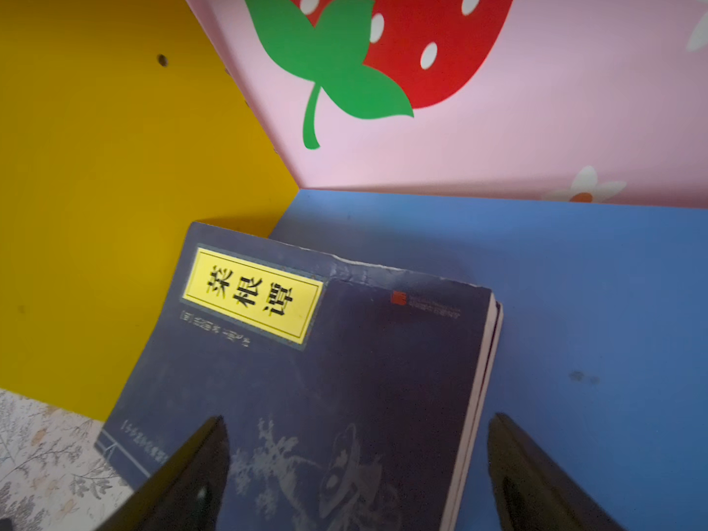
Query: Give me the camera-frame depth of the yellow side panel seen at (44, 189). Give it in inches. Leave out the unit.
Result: 6.1
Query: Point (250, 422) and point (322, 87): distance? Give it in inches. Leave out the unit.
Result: 8.1
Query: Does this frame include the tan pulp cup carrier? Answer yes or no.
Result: No
